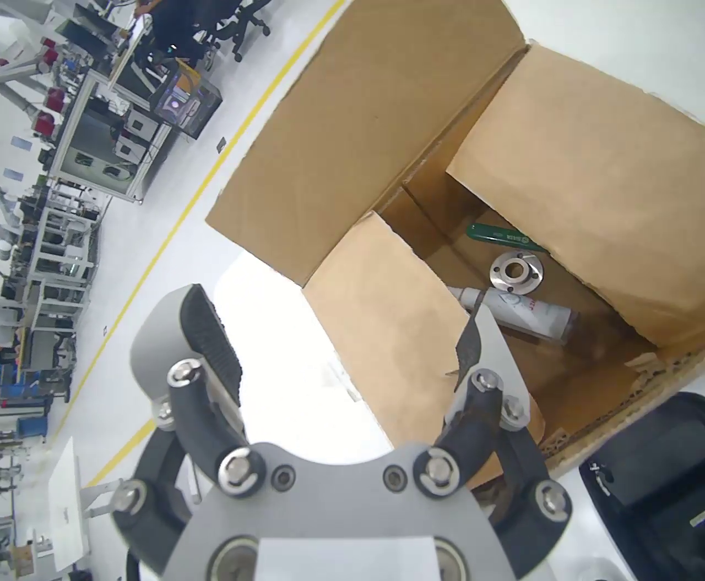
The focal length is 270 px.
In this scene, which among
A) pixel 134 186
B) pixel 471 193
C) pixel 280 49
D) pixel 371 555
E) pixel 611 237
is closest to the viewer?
pixel 371 555

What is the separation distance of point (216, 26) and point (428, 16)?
2.968 meters

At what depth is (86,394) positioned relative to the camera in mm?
3027

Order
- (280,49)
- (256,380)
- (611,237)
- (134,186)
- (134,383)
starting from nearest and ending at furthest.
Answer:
(611,237), (256,380), (280,49), (134,383), (134,186)

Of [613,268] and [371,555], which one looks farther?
[613,268]

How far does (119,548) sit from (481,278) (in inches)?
137.69

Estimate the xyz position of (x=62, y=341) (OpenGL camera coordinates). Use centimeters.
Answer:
(-409.6, -71.4, -355.9)

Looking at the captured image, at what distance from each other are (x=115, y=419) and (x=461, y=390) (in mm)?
3439

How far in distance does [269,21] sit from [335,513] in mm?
3101

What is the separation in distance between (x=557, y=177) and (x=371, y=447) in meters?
0.334

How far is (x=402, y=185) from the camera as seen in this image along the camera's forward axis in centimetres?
25.7

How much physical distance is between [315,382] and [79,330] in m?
4.955

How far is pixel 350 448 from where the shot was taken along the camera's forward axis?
40.4cm

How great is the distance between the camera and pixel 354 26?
0.193 metres

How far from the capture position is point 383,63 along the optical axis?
0.207m

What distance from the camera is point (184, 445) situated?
65mm

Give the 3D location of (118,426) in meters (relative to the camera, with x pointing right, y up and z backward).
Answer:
(-2.114, -1.259, -2.336)

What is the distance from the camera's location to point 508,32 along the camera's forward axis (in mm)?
199

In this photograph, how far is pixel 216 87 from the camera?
7.670 ft

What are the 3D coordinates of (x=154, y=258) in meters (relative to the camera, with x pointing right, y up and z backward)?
(-1.784, 0.328, -2.425)

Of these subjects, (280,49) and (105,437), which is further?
(105,437)

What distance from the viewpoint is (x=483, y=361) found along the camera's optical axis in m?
0.091

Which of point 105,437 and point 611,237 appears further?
point 105,437
